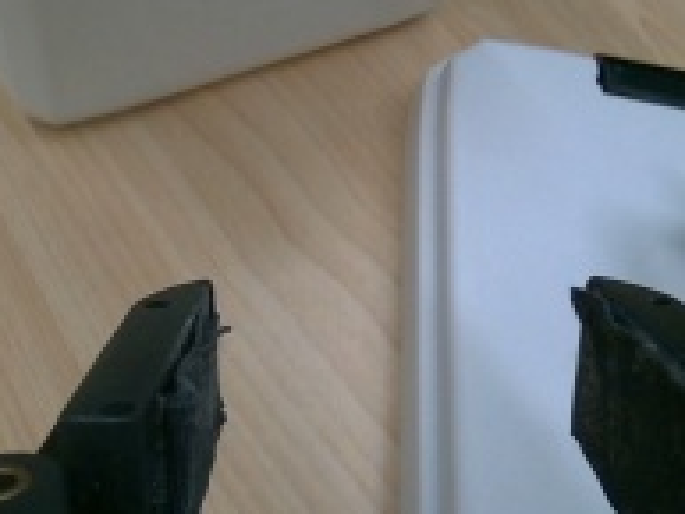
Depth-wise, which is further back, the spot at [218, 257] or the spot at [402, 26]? The spot at [402, 26].
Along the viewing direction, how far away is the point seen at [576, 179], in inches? 9.1 in.
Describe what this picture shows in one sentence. Two black gripper fingers reach over a light wood-grain surface, with a flat white object under the right one and part of a pale grey object at the top left.
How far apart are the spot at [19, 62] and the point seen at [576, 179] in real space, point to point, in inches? 6.3 in.
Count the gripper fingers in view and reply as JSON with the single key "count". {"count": 2}
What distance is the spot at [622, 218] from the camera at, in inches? 9.0 in.
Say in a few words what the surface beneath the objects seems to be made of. Wood or wood-effect laminate
